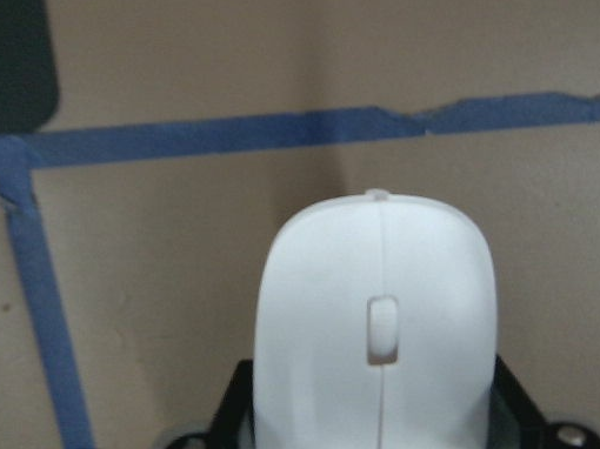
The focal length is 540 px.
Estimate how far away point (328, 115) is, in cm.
15.2
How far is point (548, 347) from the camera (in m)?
0.18
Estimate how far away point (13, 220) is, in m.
0.15
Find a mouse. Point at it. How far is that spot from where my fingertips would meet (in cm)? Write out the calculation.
Where the fingertips would meet: pixel (367, 387), depth ≈ 16.0 cm
Mouse: pixel (374, 354), depth ≈ 12.7 cm
Forward = object depth - fingertip depth = 12.7 - 16.0 = -3.3 cm
Right of the fingertips ≈ -0.1 cm
Down from the fingertips ≈ -2.0 cm
Total distance = √(forward² + right² + down²) = √((-3.3)² + (-0.1)² + (-2.0)²) = 3.9 cm
